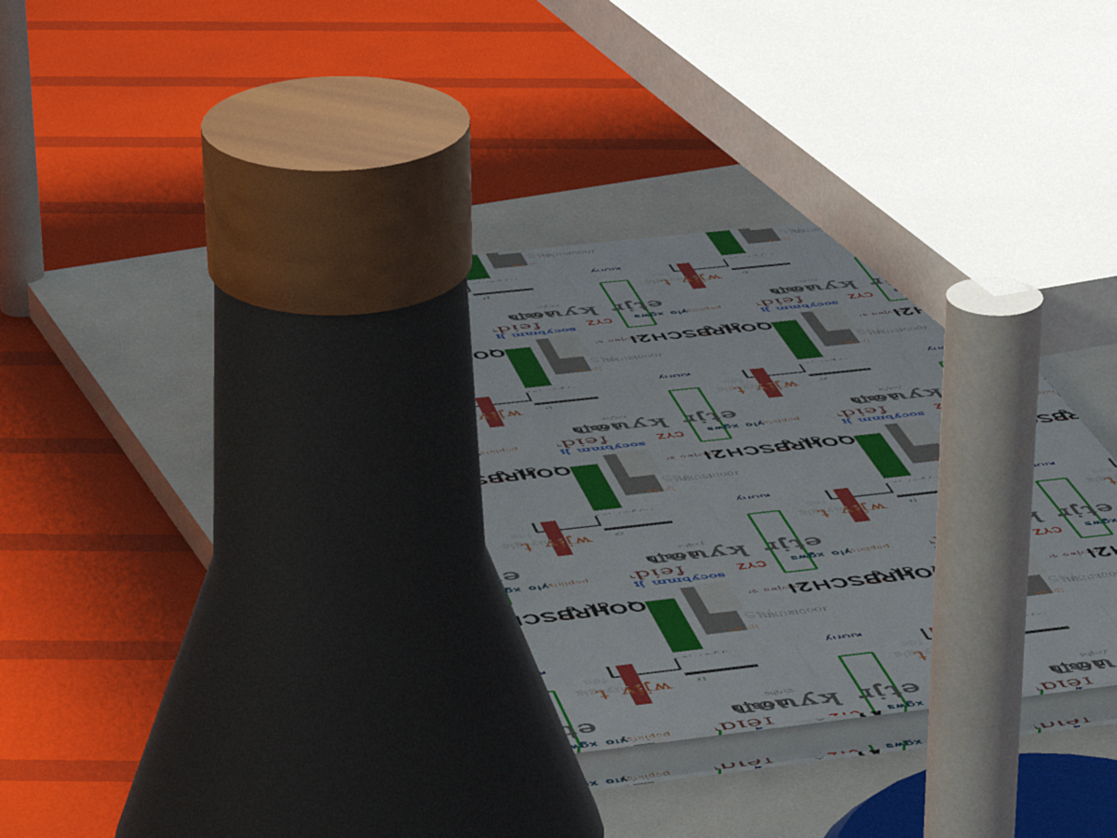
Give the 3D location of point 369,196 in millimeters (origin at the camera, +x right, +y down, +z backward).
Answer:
(-21, -24, -408)

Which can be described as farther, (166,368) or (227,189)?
(166,368)

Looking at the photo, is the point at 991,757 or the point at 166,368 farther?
the point at 166,368

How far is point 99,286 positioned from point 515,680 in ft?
1.704

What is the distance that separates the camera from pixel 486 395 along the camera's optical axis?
2.825 ft

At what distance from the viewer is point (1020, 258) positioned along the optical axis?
0.457m

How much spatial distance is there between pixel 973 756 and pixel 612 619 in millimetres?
298

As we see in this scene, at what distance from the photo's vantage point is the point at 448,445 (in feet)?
1.399

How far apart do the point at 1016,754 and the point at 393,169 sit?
0.393 ft

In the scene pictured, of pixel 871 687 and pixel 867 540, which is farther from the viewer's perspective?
pixel 867 540

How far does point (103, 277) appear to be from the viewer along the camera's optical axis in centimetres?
95.0

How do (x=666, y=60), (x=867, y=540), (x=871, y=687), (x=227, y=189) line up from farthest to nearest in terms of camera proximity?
1. (x=867, y=540)
2. (x=871, y=687)
3. (x=666, y=60)
4. (x=227, y=189)

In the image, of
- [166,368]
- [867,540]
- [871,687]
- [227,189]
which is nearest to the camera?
[227,189]

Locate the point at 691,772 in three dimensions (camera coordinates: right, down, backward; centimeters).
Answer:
(2.6, 6.8, -72.4)

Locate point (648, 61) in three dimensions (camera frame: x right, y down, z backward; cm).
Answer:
(1.3, -5.1, -53.6)

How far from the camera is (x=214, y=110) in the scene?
42.3 cm

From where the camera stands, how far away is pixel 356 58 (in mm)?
1128

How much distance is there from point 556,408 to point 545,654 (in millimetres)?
116

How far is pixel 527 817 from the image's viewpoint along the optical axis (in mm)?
440

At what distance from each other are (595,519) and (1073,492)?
0.342 ft

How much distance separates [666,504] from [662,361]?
7.5 cm

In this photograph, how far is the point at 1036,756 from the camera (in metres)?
0.662

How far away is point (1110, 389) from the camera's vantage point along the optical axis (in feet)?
2.904
